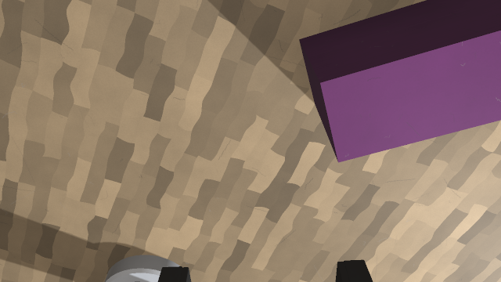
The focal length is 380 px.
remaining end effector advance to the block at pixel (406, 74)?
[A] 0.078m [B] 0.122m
B
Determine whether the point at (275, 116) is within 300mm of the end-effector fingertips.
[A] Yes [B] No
A
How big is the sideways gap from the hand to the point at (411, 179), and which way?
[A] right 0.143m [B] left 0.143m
A
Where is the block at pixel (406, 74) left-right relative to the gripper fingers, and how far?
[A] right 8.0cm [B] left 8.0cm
A
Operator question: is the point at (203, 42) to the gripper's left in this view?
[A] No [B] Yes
B
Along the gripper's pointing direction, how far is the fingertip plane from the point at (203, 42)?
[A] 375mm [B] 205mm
B
